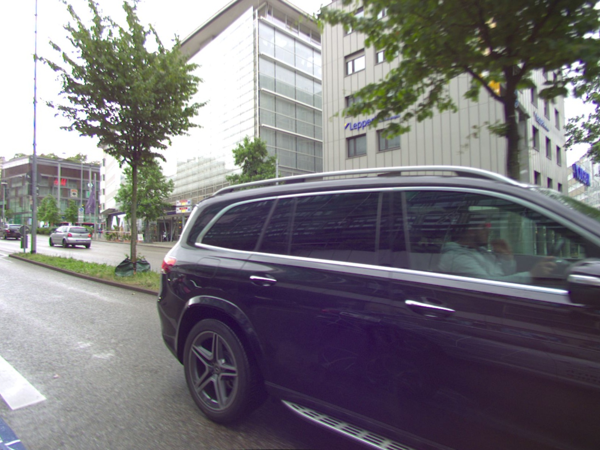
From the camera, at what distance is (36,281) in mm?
9445

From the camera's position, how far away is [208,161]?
41152 mm

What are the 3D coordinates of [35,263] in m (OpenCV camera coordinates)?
(-9.59, 1.34, 13.03)

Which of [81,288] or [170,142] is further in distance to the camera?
[170,142]

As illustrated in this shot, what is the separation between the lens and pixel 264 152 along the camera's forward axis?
24600mm

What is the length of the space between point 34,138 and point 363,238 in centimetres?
1798

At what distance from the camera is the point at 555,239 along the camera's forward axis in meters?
1.69

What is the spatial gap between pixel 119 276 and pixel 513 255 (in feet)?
30.2

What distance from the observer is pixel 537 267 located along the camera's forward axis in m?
3.04

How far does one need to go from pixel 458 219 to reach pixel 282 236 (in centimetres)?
134

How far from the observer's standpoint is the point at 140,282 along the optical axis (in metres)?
8.66

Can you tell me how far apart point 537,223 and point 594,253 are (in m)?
0.28

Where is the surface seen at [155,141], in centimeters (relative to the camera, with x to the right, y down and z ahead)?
(-394, -221, 993)

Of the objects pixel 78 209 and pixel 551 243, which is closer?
pixel 551 243

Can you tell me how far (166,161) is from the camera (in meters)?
10.5

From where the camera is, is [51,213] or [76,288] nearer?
[76,288]

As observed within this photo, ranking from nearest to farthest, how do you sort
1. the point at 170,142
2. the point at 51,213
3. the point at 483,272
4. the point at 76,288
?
the point at 483,272
the point at 76,288
the point at 170,142
the point at 51,213

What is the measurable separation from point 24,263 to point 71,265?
3.06 metres

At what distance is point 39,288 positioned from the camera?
827cm

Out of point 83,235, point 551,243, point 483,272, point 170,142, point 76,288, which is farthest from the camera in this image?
point 83,235

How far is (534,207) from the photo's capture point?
1.77 meters

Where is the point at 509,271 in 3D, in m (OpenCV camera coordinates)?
(1.40, 0.30, 2.59)

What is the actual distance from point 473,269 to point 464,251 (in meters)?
0.15
